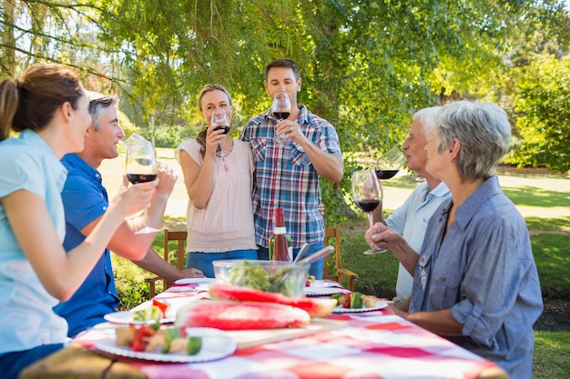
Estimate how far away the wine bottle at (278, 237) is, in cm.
277.5
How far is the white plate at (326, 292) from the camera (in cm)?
269.7
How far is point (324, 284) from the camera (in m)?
2.981
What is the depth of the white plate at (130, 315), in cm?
210.9
